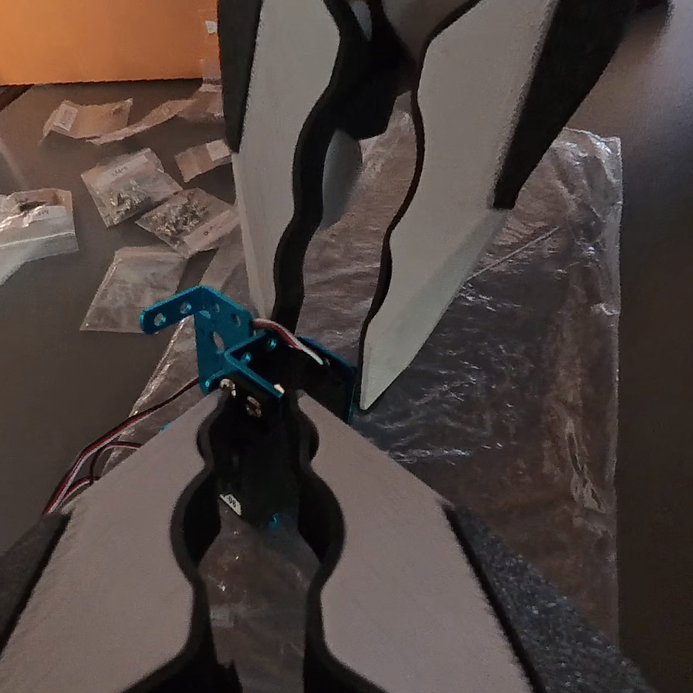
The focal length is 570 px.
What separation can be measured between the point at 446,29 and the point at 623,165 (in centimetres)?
18.7

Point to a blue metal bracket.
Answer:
(214, 331)

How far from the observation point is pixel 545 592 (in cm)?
8.0

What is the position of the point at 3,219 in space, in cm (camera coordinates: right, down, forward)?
(-18.8, -6.7, 30.6)

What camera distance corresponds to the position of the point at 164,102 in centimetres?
39.5

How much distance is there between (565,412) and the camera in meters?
0.21

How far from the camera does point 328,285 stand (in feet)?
0.86

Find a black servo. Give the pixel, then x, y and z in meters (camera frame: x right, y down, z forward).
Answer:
(252, 461), at (-0.027, 0.034, 0.157)

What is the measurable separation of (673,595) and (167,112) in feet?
1.18

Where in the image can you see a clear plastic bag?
[508,397]

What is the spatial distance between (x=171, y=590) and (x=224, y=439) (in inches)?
2.07

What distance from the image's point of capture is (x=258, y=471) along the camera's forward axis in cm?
16.1

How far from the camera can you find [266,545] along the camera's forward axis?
7.10 inches

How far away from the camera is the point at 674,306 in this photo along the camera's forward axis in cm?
24.2

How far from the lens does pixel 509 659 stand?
68 millimetres

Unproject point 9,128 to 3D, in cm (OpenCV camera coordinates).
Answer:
(-23.1, -14.3, 39.4)
